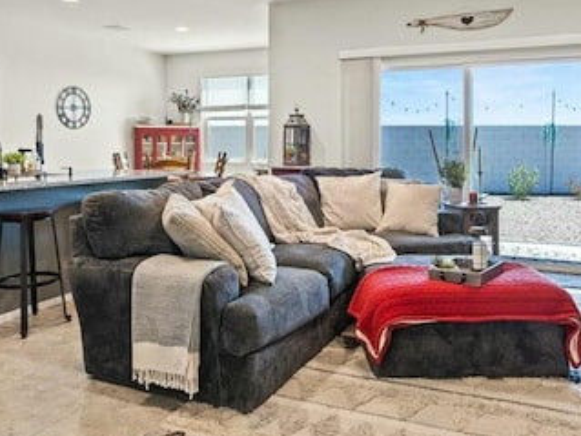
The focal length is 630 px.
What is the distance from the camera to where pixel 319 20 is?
6276 millimetres

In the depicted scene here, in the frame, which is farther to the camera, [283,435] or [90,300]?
[90,300]

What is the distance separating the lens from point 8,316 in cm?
442

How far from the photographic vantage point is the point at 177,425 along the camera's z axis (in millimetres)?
2866

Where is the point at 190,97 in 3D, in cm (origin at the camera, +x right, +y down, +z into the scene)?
(-155, -189, 985)

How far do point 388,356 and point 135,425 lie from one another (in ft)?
4.11

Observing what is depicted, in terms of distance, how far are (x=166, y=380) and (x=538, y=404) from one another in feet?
5.64

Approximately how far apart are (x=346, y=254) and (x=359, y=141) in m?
2.41

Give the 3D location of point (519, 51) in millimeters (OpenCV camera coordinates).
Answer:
(2060, -1488, 5483)

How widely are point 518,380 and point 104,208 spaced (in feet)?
7.41

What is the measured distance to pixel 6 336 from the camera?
409cm

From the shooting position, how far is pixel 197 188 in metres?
3.90

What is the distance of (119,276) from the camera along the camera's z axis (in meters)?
3.16

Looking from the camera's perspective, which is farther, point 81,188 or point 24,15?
point 24,15

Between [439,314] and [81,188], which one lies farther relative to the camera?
[81,188]

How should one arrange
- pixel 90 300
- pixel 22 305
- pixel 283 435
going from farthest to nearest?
pixel 22 305
pixel 90 300
pixel 283 435

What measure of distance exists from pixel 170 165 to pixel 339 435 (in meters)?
4.93

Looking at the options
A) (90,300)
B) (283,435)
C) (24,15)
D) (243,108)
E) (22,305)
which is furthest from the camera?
(243,108)

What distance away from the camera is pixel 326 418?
9.40ft

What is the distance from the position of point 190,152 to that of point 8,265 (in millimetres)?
5431

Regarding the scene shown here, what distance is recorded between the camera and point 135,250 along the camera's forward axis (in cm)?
327

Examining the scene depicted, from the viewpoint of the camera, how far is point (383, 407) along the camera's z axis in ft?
9.69

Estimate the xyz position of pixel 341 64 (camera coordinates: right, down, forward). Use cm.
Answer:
(51, -153, 618)
